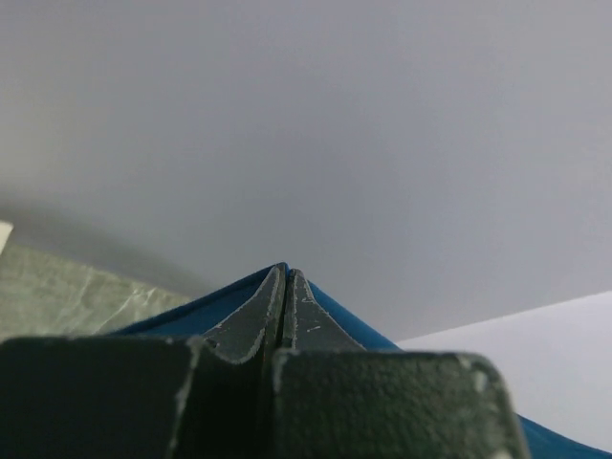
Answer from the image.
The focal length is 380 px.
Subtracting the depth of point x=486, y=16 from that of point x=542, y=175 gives 7 in.
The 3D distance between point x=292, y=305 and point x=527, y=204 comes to 20 in.
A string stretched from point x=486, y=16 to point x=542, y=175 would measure 10 in.
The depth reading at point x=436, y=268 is 26 in.
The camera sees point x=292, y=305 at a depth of 4 in.
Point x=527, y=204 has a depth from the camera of 20 in.
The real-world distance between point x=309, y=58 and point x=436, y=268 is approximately 18 in.
